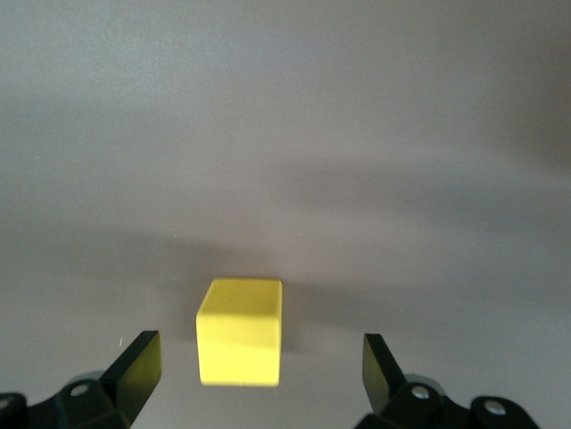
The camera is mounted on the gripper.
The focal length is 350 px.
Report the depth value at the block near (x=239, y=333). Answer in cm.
20.4
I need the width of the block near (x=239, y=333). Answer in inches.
2.0
